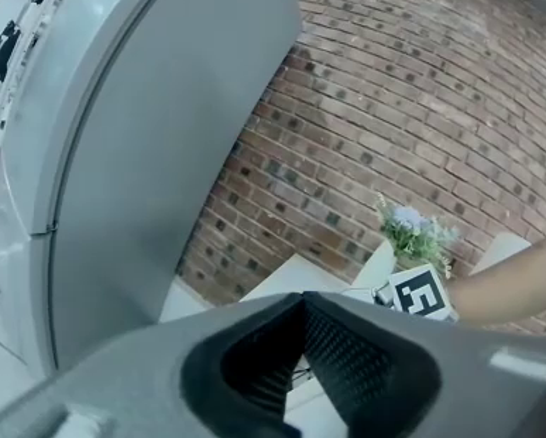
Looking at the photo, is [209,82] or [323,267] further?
[323,267]

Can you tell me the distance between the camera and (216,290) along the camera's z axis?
888mm

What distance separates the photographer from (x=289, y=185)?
74.9cm

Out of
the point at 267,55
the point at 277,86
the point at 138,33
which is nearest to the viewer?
the point at 138,33

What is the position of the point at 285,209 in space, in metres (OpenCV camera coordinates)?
(0.045, -0.032, 0.761)

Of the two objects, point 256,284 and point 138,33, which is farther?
point 256,284

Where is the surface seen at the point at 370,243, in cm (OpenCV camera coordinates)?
(32.6, 9.0, 67.4)

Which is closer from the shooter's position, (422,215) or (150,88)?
(150,88)

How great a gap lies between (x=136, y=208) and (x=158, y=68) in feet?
1.100

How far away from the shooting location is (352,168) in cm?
67.3

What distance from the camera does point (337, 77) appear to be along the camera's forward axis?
658mm

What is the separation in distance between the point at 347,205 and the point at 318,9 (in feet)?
2.855

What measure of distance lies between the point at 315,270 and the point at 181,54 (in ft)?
2.314

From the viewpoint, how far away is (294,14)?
1.706 feet

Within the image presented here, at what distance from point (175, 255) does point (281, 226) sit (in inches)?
16.51

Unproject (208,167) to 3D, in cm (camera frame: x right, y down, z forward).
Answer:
(-21.6, -16.6, 68.4)

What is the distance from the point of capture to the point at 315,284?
610 millimetres

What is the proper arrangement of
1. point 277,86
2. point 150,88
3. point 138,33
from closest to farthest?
point 138,33 < point 150,88 < point 277,86

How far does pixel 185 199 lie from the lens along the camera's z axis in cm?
67.8

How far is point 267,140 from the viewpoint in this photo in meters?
0.764

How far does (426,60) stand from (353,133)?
17.01 inches

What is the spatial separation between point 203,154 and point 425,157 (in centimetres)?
72.7

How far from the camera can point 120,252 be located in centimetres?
53.3
